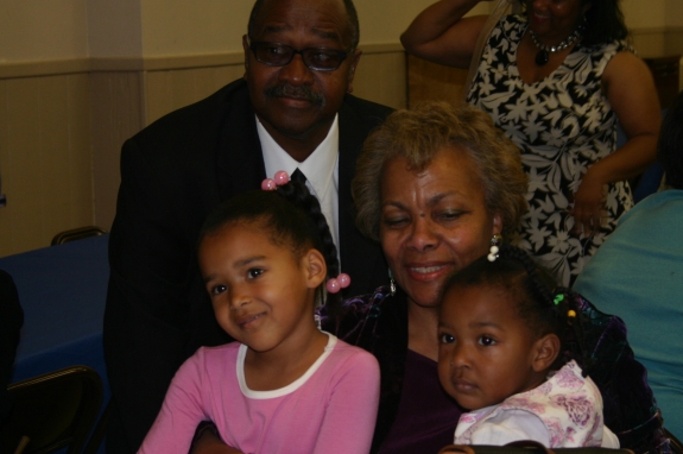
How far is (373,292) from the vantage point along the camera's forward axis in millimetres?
2255

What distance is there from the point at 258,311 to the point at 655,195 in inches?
48.0

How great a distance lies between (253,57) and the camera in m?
2.26

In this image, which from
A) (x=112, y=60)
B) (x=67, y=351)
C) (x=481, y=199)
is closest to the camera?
(x=481, y=199)

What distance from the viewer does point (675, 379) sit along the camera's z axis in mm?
2233

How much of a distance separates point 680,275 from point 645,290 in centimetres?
9

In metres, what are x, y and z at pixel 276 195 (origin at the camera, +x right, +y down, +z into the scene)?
(-0.15, -0.07, 2.03)

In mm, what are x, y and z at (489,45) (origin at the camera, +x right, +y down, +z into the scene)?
(658, -802, 3977)

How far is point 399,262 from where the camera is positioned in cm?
210

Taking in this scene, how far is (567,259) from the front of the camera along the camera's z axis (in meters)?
3.84

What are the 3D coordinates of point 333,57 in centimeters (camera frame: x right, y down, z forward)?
(-2, -42, 224)

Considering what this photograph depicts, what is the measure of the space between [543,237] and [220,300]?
2.30 m

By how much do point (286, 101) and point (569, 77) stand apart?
190cm

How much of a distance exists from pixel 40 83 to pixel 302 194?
10.5 ft

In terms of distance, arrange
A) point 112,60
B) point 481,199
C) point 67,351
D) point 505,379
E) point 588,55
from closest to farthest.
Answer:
point 505,379 < point 481,199 < point 67,351 < point 588,55 < point 112,60

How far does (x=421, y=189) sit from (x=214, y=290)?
0.54 meters

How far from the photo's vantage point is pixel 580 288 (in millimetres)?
2364

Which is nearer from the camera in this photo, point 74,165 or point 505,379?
point 505,379

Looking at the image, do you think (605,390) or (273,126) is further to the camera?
(273,126)

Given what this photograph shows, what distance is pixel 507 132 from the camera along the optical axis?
3.86 metres

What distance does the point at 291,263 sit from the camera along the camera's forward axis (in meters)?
1.89

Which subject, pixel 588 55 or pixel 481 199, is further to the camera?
pixel 588 55

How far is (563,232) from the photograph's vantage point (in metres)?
3.83
